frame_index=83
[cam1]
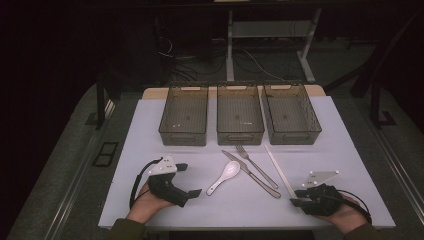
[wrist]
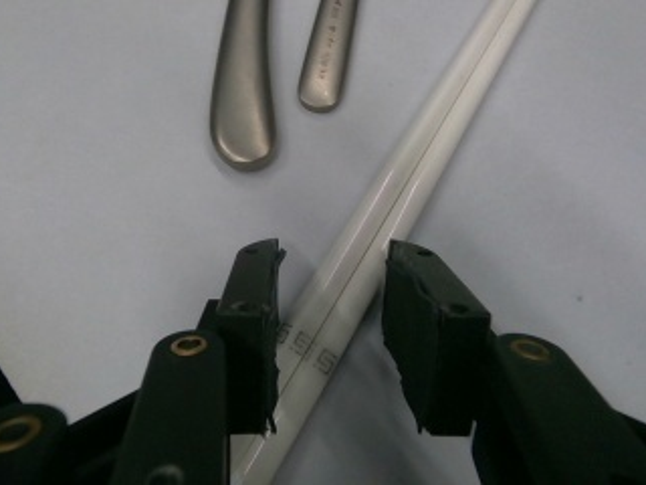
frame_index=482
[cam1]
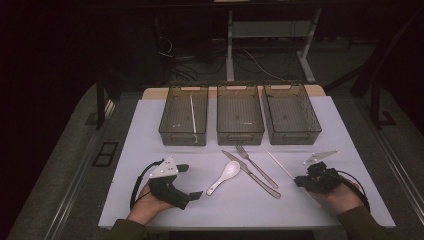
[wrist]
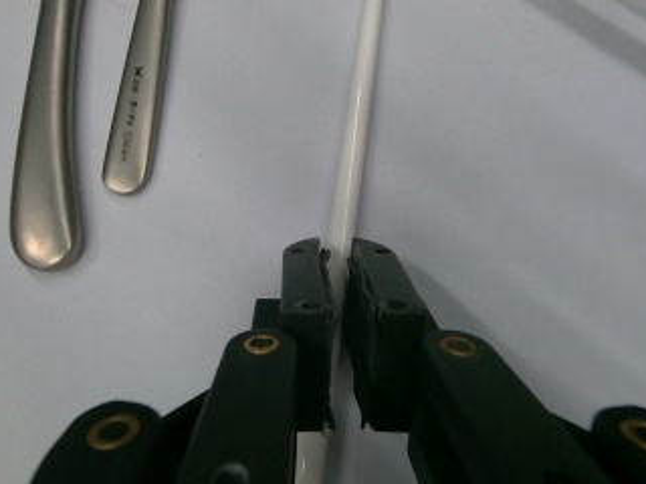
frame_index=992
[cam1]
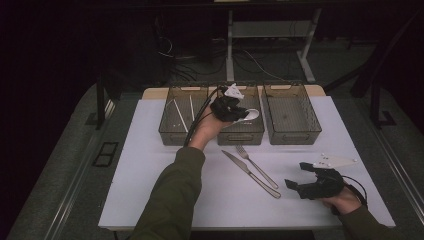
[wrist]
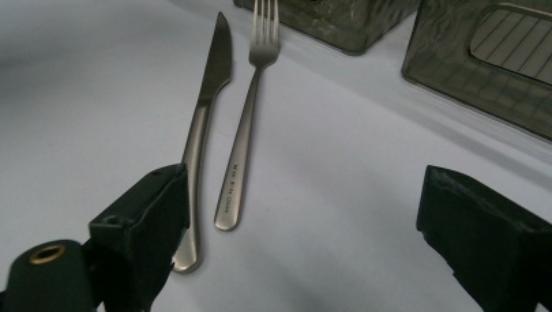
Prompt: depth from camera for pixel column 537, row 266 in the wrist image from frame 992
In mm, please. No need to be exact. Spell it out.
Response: Sixty-one millimetres

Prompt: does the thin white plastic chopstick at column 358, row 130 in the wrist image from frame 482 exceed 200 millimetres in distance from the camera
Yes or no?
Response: No

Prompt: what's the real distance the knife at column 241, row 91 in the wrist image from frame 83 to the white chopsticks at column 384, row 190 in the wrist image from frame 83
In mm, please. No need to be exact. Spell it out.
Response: Forty-nine millimetres

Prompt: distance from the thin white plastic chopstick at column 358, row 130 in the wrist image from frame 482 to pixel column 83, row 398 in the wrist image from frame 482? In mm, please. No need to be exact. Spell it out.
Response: One hundred one millimetres

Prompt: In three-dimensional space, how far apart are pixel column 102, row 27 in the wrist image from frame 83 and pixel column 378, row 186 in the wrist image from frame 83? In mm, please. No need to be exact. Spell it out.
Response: One hundred millimetres

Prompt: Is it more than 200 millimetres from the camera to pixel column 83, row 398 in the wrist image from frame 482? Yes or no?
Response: No

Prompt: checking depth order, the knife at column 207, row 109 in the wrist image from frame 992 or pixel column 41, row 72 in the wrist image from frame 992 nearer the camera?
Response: The knife at column 207, row 109 in the wrist image from frame 992

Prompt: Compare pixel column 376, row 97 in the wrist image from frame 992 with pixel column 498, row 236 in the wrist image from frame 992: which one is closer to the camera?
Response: Pixel column 498, row 236 in the wrist image from frame 992

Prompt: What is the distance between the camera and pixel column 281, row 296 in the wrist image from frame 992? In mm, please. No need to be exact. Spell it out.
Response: One hundred thirty millimetres

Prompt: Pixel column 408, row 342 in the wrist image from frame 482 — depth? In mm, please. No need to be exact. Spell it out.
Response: Seventy-two millimetres

